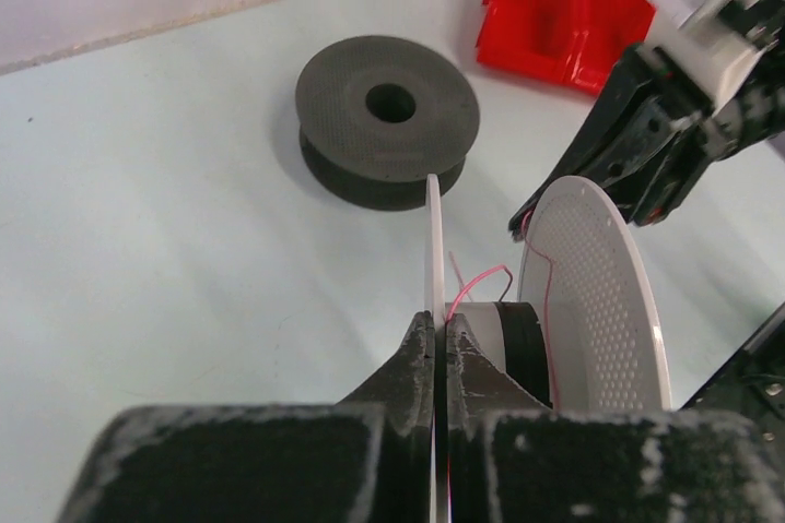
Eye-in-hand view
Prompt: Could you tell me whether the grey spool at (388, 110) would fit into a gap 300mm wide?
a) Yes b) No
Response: a)

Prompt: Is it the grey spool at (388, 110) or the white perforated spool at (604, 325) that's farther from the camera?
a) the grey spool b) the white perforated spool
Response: a)

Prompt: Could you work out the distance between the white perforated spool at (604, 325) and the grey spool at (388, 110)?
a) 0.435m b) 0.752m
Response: a)

